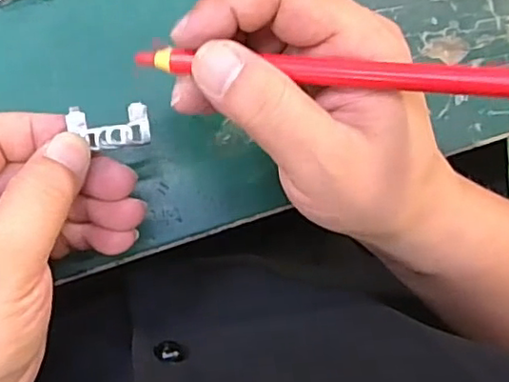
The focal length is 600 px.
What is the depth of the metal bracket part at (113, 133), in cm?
22.3
